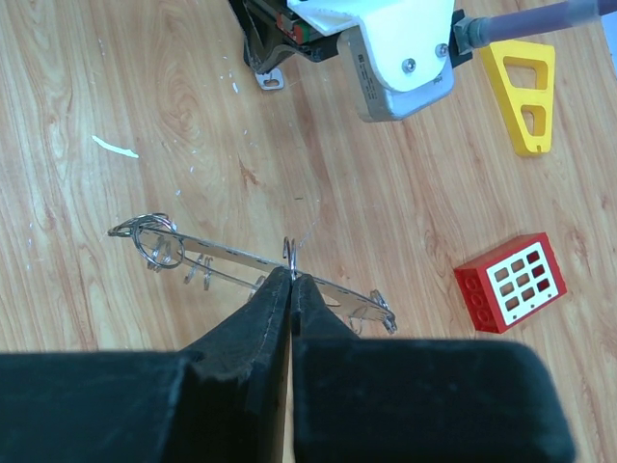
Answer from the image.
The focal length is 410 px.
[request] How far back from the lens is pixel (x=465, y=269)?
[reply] ~15.0 inches
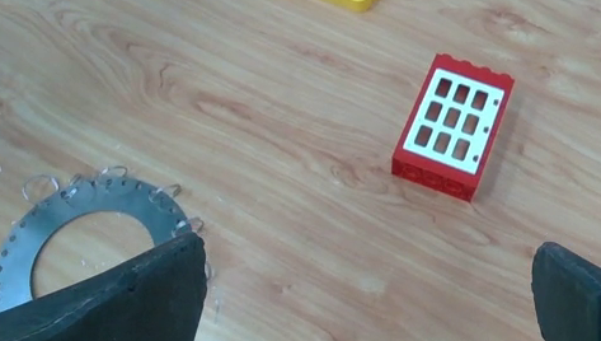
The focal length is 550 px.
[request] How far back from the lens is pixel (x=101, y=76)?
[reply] ~18.9 inches
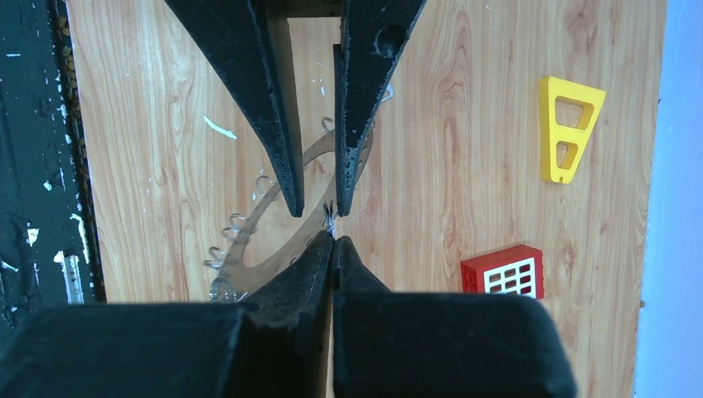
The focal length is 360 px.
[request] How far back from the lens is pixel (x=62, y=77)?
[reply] ~11.5 inches
